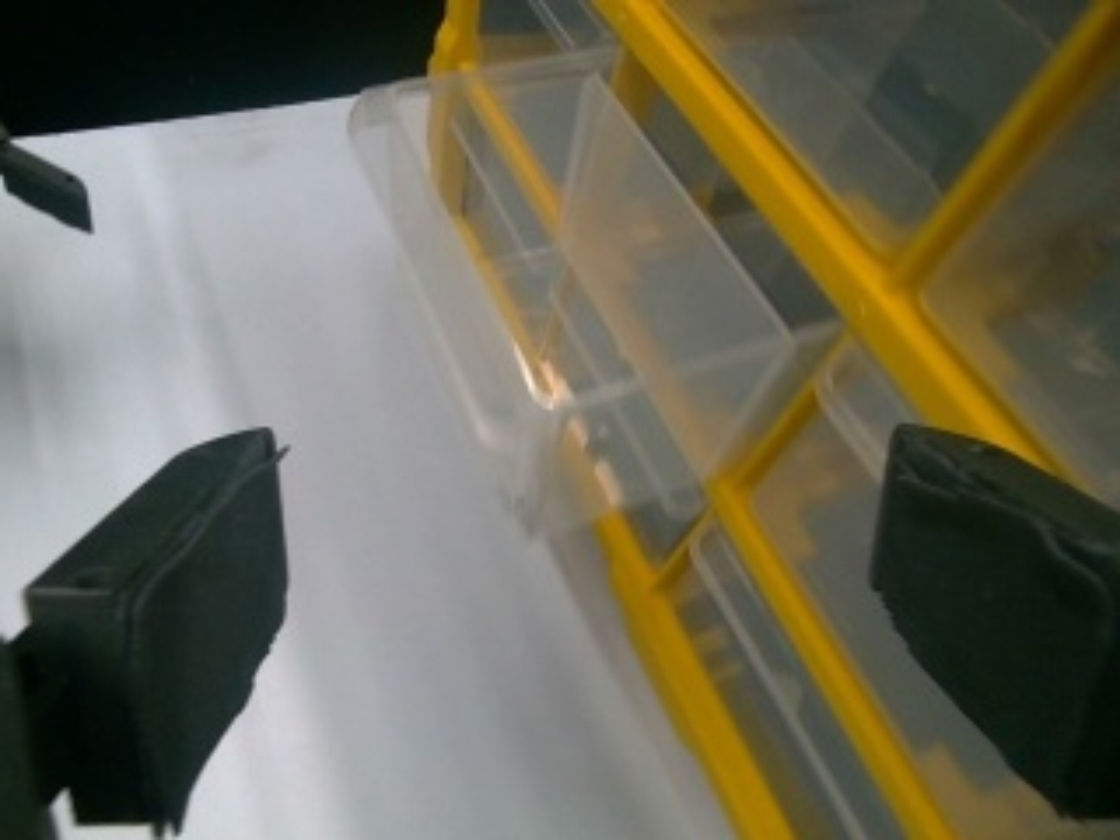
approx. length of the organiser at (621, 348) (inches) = 6.2
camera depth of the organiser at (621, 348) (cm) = 28.5
